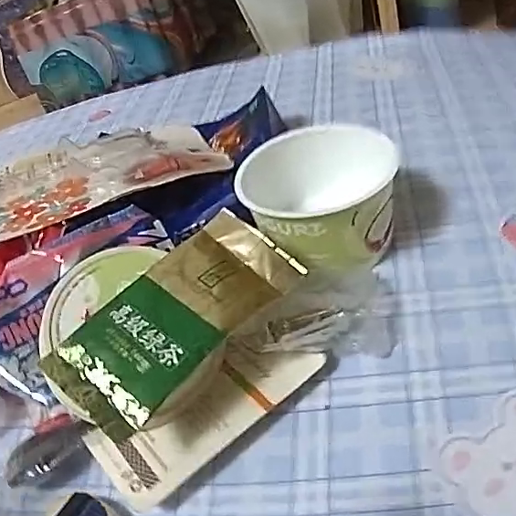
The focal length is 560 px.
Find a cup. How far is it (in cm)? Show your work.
Location: (314, 191)
Opposite edges: (234, 188), (392, 203)
Size in the image = sqrt((392 - 234)^2 + (203 - 188)^2) = 159 px
True size ≈ 8.2 cm
Distance from the camera = focal length * true size / size in the image = 560 * 8.2 / 159 = 28.9 cm
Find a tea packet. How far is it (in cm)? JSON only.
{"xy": [152, 347], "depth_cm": 22.0}
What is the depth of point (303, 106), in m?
0.444
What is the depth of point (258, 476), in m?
0.236
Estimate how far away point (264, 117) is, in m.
0.355
